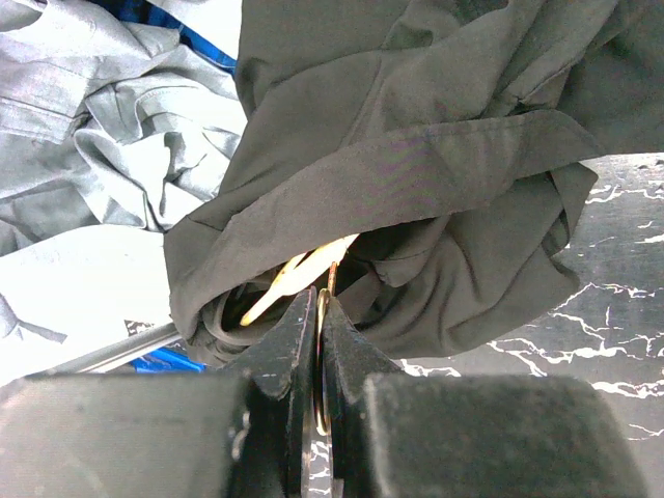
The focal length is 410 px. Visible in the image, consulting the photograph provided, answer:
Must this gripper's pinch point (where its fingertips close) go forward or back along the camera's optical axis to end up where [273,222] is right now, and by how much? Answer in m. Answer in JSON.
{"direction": "forward", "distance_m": 0.053}

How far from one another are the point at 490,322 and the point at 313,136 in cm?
22.4

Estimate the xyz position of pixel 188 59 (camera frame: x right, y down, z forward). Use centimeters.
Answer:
(-13.1, -18.5, 38.9)

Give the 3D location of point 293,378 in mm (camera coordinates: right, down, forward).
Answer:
(-6, 23, 73)

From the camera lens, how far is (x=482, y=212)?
1.121ft

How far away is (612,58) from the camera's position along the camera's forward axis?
288 mm

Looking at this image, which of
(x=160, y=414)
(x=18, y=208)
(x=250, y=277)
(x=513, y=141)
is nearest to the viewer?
(x=160, y=414)

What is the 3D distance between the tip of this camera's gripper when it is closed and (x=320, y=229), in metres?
0.05

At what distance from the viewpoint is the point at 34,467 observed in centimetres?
3.0

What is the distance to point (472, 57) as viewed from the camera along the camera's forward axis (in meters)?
0.18

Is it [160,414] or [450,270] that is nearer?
[160,414]

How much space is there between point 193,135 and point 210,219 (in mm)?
119

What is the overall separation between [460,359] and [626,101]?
0.838 feet

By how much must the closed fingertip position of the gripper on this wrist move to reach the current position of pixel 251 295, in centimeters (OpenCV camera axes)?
(-4.0, 0.6, 8.8)

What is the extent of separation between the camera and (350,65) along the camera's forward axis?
0.30 meters

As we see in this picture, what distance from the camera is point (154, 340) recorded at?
445 millimetres

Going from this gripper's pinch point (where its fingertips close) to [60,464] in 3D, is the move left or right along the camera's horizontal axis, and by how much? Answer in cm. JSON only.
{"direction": "left", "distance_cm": 1.8}

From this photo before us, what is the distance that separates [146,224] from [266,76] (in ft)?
0.71

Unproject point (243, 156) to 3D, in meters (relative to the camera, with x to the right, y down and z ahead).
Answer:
(-0.069, -0.082, 0.348)

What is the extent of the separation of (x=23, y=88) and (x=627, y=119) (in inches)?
18.40

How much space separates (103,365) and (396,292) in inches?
11.50

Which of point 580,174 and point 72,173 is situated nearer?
point 580,174

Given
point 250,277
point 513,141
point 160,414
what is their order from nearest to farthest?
point 160,414 < point 513,141 < point 250,277

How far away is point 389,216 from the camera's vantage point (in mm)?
178

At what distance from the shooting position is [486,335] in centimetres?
36.7

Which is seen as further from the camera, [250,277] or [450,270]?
[450,270]

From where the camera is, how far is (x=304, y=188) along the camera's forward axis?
0.19 meters
